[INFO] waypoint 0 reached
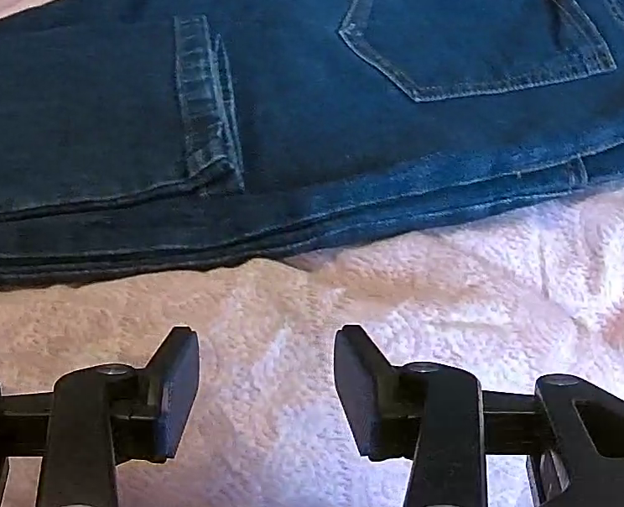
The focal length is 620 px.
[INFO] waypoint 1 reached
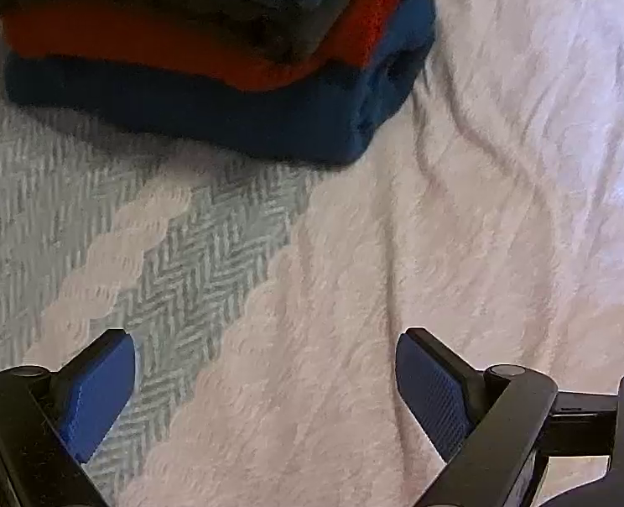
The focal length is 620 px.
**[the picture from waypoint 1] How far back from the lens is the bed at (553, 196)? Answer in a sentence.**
The bed at (553, 196) appears at a camera distance of 36.1 cm.

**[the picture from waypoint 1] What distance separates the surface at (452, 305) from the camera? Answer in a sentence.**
Along the camera's viewing axis, the surface at (452, 305) is 34.8 cm out.

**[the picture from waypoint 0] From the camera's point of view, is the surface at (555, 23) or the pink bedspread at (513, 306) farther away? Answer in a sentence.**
Between the surface at (555, 23) and the pink bedspread at (513, 306), the one that lies farther from the camera is the surface at (555, 23).

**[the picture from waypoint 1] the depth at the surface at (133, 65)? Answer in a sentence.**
The depth of the surface at (133, 65) is 36.9 cm.

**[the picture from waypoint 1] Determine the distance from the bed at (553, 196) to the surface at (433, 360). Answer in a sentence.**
The direct distance between the bed at (553, 196) and the surface at (433, 360) works out to 28.7 cm.

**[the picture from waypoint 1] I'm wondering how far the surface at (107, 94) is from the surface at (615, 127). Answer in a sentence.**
The distance of the surface at (615, 127) from the surface at (107, 94) is about 34.3 cm.

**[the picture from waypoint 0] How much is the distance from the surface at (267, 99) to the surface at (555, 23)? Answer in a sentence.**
Between the surface at (267, 99) and the surface at (555, 23), the distance is 16.0 cm.

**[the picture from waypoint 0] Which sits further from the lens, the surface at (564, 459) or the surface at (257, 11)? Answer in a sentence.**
Of the surface at (257, 11) and the surface at (564, 459), the one with the larger depth is the surface at (257, 11).

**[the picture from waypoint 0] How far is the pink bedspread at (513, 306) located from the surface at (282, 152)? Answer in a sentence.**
Taking depth into account, the pink bedspread at (513, 306) and the surface at (282, 152) are 11.7 cm apart.

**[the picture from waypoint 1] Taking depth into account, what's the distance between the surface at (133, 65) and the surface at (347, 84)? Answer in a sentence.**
From the surface at (133, 65) to the surface at (347, 84) it is 13.6 cm.

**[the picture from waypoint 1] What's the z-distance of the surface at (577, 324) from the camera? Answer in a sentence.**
Along the camera's viewing axis, the surface at (577, 324) is 33.3 cm out.

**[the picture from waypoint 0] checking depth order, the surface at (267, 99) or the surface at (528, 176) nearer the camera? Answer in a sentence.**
Of the surface at (267, 99) and the surface at (528, 176), the one in front from the camera's view is the surface at (528, 176).

